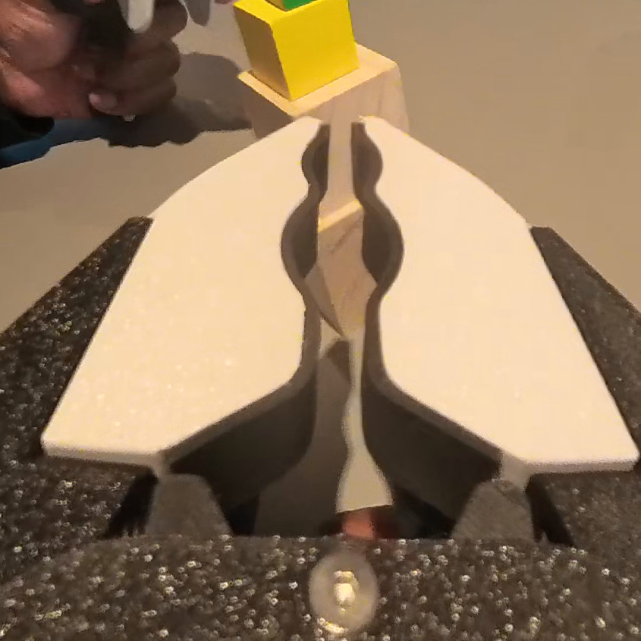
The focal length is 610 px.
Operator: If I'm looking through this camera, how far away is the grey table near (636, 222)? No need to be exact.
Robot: About 9 inches from the camera.
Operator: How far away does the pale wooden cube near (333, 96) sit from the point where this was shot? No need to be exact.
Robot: It's about 6 inches away.
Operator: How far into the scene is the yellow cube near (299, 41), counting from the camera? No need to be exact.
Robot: Roughly 6 inches from the viewpoint.
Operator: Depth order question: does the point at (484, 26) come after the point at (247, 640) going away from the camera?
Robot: Yes.
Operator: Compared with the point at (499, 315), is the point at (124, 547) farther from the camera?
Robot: No.
